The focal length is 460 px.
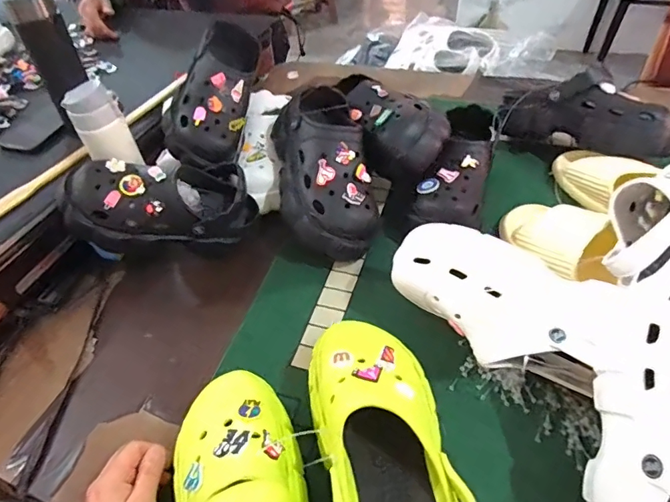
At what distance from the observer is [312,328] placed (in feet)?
1.890

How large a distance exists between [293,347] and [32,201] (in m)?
0.415

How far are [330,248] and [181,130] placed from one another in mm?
264

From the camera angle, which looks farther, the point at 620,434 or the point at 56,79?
the point at 56,79

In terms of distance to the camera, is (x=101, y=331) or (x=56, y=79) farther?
(x=56, y=79)

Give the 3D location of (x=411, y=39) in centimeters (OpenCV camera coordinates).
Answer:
(19.3, -53.9, 119.4)

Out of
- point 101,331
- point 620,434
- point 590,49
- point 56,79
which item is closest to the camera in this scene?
point 620,434

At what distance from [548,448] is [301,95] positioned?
0.519 meters

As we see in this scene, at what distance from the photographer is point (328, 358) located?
1.483 feet

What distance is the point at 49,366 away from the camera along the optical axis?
0.558 meters

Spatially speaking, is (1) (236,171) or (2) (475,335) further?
(1) (236,171)

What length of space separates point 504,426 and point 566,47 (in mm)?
2570

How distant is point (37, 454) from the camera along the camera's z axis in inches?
19.17

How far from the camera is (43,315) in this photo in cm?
62.5

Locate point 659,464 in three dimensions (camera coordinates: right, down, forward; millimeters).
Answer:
(224, 148, 338)

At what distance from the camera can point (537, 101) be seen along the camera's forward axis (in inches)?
28.94

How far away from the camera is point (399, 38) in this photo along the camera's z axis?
4.028 feet

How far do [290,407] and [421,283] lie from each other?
195mm

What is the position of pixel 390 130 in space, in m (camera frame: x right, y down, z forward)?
(0.074, -0.164, 0.639)

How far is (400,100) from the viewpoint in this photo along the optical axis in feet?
2.225

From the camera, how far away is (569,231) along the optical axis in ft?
1.929

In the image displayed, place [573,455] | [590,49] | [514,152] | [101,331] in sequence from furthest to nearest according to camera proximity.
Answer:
[590,49]
[514,152]
[101,331]
[573,455]

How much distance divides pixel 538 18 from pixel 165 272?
98.60 inches
